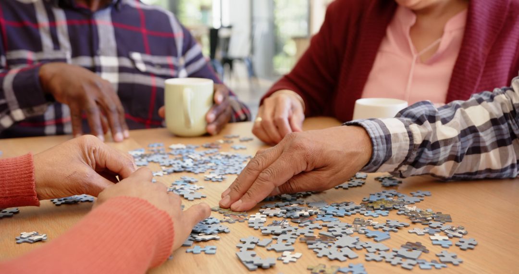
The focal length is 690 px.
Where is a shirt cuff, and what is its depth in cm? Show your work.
Pixel: (387, 143)
Edges: (379, 118), (395, 171)
Span in the image = √((395 − 379)² + (171 − 118)²) = 55 px
Actual span ≈ 7.8 cm
Depth = focal length × actual span ÷ span in the image = 690 × 7.8 ÷ 55 = 97.9 cm
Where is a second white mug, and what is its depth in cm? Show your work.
Pixel: (187, 105)
Edges: (183, 136), (191, 78)
Span in the image = √((191 − 183)² + (136 − 78)²) = 59 px
Actual span ≈ 10.9 cm
Depth = focal length × actual span ÷ span in the image = 690 × 10.9 ÷ 59 = 127.5 cm
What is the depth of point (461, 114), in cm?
104.0
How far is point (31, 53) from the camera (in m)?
1.51
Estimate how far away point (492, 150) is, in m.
1.02
